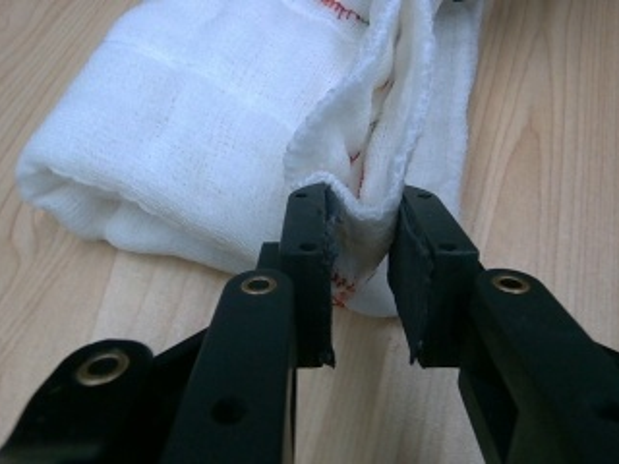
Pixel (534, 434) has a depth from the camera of 2.0 inches.
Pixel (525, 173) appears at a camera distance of 5.5 inches.
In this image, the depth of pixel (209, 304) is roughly 5.1 inches.
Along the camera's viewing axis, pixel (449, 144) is 5.3 inches out.
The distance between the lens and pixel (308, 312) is 3.1 inches.
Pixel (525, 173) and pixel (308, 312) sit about 4.0 inches from each other.
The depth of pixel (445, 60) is 6.0 inches.
